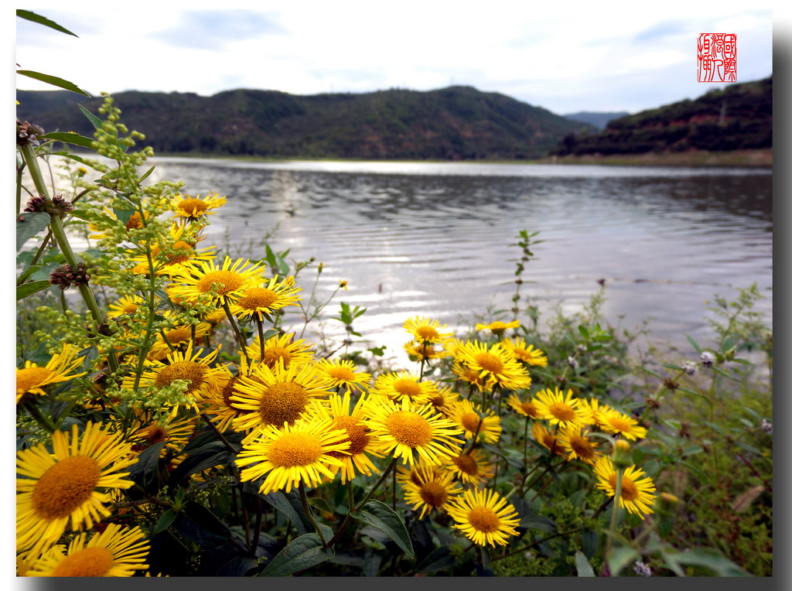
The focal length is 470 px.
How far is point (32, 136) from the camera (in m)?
0.138
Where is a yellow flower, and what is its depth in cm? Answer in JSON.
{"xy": [67, 484], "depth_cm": 12.6}
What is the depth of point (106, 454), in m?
0.131
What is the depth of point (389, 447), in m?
0.135
